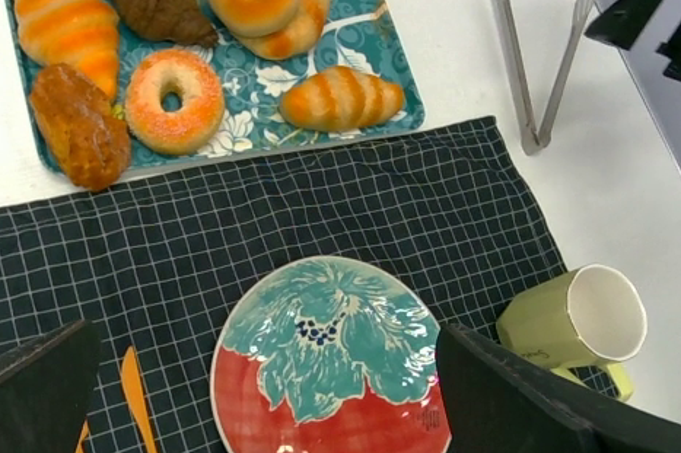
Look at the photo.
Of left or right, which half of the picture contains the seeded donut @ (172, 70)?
left
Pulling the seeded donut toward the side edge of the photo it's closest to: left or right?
left
